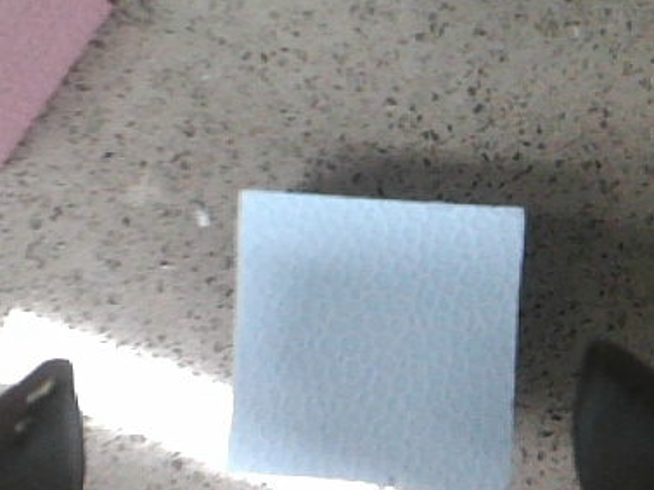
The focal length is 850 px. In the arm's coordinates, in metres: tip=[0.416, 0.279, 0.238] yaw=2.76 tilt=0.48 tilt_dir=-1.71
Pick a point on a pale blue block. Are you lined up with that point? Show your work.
Pale blue block: pixel (376, 305)
Going straight down, the gripper lands at: (380, 370)
Gap right in the image ≈ -0.001 m
Gap up in the image ≈ 0.013 m
Image right, in the arm's axes = (cos(yaw), sin(yaw)) = (cos(2.76), sin(2.76)) = (-0.928, 0.372)
Image up, in the arm's axes = (-sin(yaw), cos(yaw)) = (-0.372, -0.928)
Move = gap right × image right + gap up × image up = -0.001 × (-0.928, 0.372) + 0.013 × (-0.372, -0.928) = (-0.004, -0.012) m
Goal = tip + move = (0.416, 0.279) + (-0.004, -0.012) = (0.412, 0.267) m
Distance to move = √((-0.004)² + (-0.012)²) = 0.013 m
Lined up (within 0.02 m)? 0.013 < 0.02, so yes
